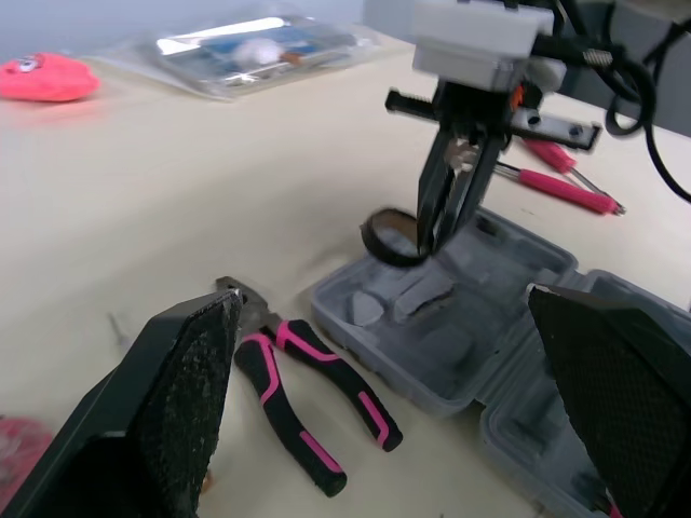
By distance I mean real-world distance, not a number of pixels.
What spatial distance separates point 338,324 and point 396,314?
0.136ft

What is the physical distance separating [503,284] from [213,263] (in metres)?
0.212

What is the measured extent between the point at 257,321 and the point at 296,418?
0.066 metres

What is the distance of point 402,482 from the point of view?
0.662 feet

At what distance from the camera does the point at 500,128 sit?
0.208 meters

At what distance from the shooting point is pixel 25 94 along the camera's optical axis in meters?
0.485

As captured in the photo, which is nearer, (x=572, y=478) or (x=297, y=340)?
(x=572, y=478)

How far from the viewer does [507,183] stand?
46.1 cm

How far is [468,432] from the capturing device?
0.226m

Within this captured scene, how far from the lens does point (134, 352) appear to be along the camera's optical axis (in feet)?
0.218

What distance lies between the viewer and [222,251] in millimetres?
319

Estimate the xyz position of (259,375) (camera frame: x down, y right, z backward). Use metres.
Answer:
(0.063, -0.048, -0.230)

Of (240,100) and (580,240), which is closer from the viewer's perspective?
(580,240)

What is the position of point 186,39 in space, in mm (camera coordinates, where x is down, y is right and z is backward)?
(-333, -246, -638)

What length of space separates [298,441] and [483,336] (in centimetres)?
13.2

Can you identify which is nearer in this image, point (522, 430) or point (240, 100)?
point (522, 430)

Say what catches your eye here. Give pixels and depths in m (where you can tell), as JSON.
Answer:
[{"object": "moulded tray", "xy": [507, 281], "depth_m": 0.314}, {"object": "roll", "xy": [392, 234]}]

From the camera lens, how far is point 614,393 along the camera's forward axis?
0.232 ft
